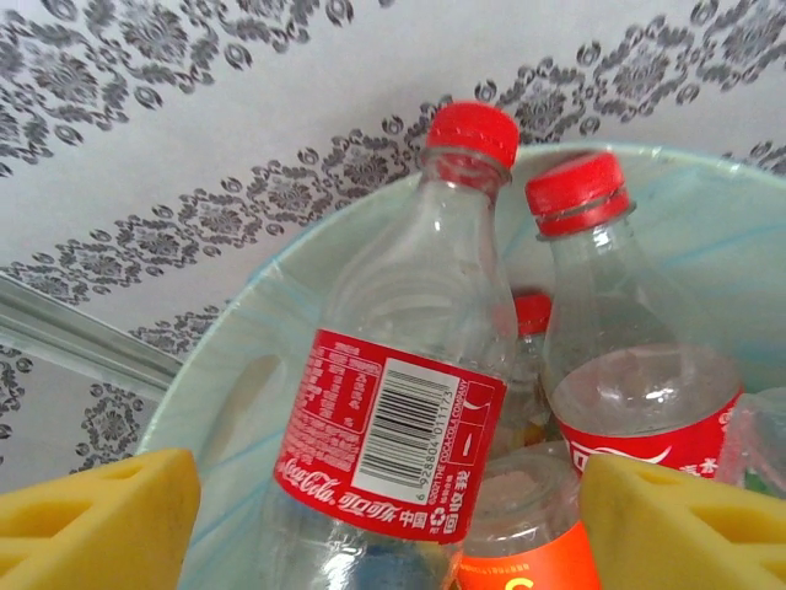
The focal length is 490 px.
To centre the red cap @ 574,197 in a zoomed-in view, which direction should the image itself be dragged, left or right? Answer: left
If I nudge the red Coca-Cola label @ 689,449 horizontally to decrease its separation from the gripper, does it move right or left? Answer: left
